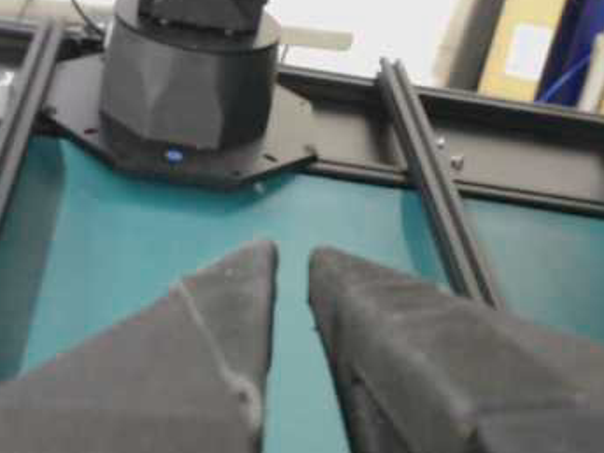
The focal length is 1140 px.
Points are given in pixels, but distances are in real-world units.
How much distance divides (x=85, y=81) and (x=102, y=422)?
31.78 inches

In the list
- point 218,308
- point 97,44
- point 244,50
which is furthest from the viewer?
point 97,44

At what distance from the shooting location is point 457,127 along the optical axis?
0.984m

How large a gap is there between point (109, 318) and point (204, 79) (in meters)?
0.204

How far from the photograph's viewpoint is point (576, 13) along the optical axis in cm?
254.0

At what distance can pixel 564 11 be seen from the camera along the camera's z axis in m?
2.560

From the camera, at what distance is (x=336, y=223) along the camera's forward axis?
79.4cm

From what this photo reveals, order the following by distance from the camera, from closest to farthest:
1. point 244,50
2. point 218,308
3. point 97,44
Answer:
point 218,308 < point 244,50 < point 97,44

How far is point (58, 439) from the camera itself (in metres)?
0.080

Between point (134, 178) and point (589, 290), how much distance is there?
320mm

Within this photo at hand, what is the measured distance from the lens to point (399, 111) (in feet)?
2.997

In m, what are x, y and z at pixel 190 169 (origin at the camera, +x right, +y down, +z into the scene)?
(-0.076, -0.039, 0.778)

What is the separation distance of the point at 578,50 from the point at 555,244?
1793 millimetres

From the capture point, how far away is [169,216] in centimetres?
75.6

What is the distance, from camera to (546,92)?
8.516 ft

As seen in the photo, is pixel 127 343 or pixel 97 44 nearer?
pixel 127 343

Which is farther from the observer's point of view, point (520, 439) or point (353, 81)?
point (353, 81)

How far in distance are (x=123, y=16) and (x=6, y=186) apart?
0.522ft

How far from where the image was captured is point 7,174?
70.7 centimetres

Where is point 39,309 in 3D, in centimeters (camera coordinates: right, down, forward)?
(-14.9, 4.7, 63.9)

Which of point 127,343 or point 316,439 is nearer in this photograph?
point 127,343

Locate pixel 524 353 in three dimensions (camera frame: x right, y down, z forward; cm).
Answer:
(1.9, 1.1, 9.9)

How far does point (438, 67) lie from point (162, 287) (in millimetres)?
1864
